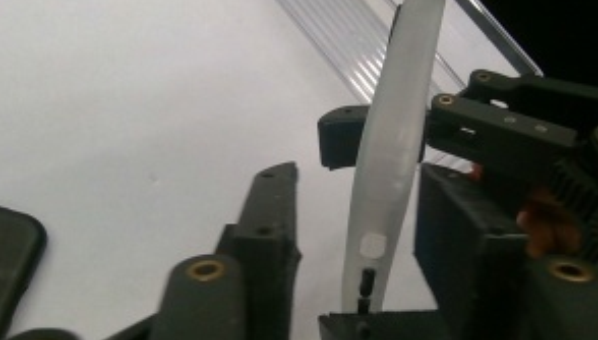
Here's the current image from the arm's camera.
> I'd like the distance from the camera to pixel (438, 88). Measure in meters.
about 0.391 m
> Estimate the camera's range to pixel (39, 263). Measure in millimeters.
about 198 mm
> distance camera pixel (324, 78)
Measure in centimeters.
about 33.8 cm
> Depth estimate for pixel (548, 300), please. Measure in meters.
about 0.061 m
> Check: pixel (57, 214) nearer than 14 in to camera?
yes
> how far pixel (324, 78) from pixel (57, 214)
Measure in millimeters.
about 205 mm
